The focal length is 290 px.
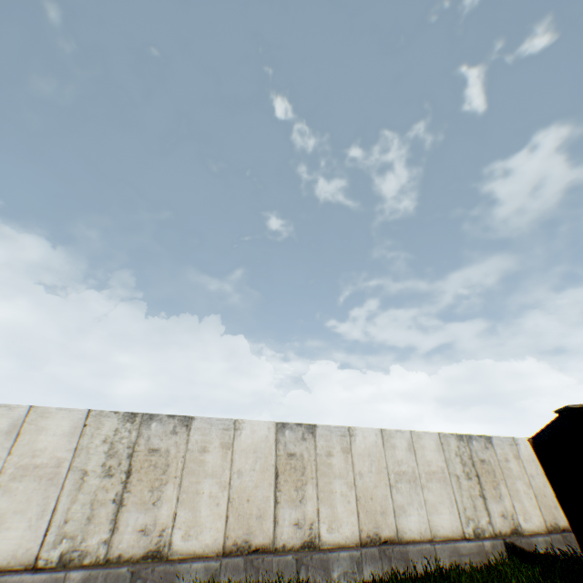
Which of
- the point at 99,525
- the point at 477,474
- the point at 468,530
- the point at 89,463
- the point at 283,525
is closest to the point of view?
the point at 99,525

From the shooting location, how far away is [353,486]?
854 centimetres

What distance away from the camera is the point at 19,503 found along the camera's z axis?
20.0 ft

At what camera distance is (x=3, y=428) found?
659 centimetres

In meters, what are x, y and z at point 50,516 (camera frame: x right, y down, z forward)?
(-5.09, 4.74, 6.15)

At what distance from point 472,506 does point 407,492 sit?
8.12ft

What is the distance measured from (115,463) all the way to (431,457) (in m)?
9.53

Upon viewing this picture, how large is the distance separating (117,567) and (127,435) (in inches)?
98.5

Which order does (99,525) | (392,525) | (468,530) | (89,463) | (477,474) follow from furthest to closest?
(477,474), (468,530), (392,525), (89,463), (99,525)

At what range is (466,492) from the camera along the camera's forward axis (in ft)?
31.7

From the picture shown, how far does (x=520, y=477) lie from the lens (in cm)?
1070

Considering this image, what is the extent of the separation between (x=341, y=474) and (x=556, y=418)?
5838 millimetres

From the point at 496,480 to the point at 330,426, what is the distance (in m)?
6.58

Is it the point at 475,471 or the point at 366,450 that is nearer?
the point at 366,450

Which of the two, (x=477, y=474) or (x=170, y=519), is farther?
(x=477, y=474)

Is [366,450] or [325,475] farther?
[366,450]

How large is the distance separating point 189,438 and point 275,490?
2.70m

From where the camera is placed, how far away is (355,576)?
741 centimetres

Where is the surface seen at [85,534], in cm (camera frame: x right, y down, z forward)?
(-438, 516, 619)

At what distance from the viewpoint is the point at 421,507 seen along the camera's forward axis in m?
8.90

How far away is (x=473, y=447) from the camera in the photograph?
1066 cm

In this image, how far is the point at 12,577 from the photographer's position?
18.2 ft

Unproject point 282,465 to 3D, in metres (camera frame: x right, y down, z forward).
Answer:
(-0.24, 4.89, 8.17)
